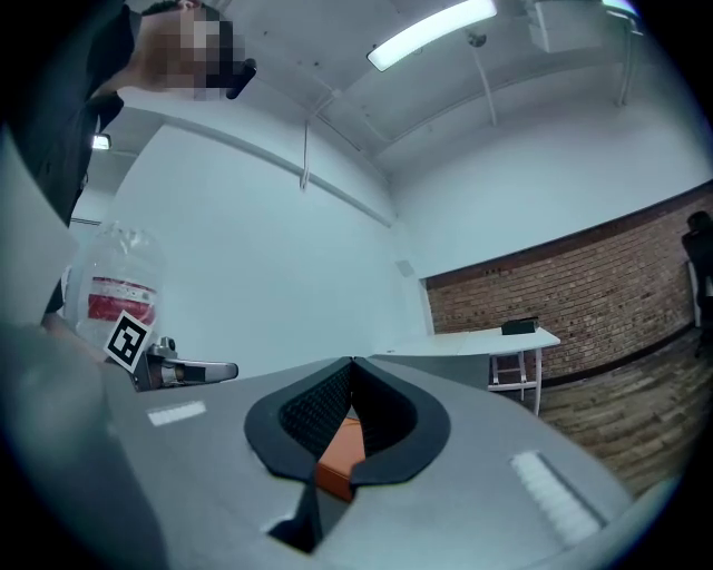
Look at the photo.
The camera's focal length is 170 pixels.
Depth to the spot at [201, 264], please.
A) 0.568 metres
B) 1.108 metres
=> A
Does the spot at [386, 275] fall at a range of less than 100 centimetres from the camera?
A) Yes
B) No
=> B
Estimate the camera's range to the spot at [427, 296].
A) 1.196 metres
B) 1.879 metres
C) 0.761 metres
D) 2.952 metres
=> B
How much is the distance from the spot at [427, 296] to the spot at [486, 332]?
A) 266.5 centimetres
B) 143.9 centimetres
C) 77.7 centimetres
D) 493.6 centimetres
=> C
